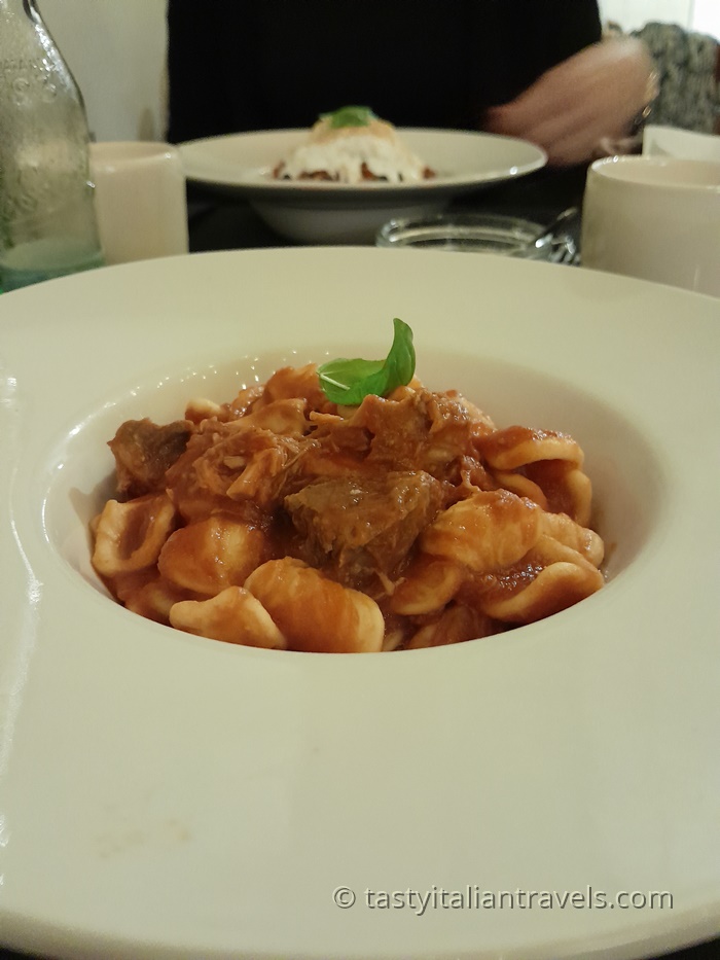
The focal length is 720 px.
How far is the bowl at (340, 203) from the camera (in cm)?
54.7
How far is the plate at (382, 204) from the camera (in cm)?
54.7
